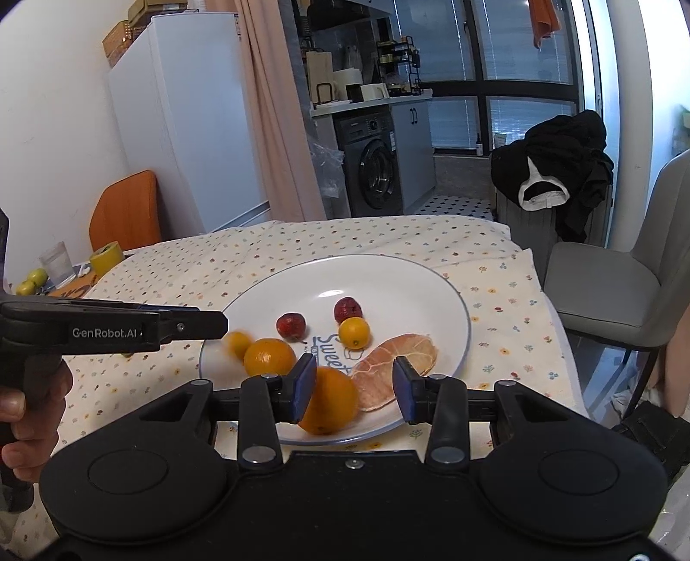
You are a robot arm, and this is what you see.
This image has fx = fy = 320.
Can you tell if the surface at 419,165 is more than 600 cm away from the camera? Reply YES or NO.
NO
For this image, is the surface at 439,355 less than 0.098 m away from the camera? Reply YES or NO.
NO
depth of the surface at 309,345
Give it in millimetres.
269 mm
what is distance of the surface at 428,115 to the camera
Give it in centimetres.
243.9 cm
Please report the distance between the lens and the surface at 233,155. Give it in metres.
1.081 m
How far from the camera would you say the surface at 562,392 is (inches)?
7.1 in
